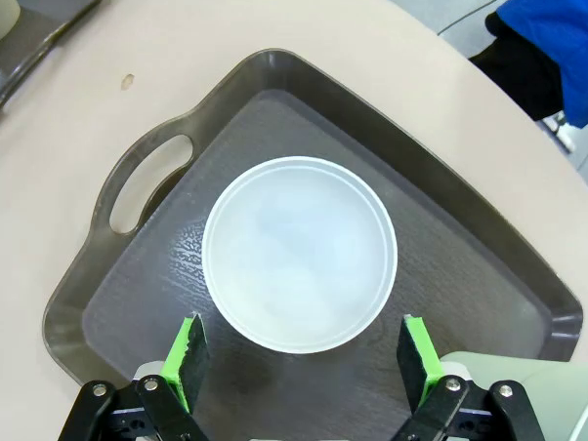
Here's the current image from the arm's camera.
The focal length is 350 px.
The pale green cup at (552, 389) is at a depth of 118 mm.
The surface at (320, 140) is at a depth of 271 mm.
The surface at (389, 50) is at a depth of 302 mm.
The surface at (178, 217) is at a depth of 246 mm.
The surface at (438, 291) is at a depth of 258 mm.
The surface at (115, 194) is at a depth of 218 mm.
